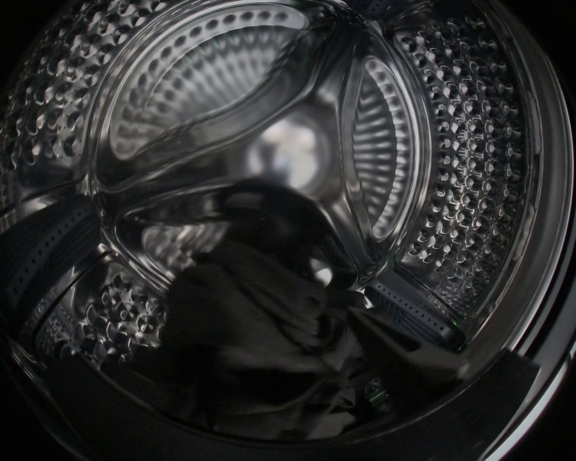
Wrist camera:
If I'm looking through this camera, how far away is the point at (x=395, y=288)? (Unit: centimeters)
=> Approximately 20.2 centimeters.
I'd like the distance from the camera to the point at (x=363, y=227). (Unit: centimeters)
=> Approximately 21.3 centimeters.
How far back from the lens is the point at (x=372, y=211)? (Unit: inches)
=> Approximately 8.6 inches.
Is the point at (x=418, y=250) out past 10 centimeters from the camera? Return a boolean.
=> True
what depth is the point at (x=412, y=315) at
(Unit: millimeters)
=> Approximately 150 millimeters.
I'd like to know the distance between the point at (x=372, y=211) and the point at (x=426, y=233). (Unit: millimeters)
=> Approximately 116 millimeters.
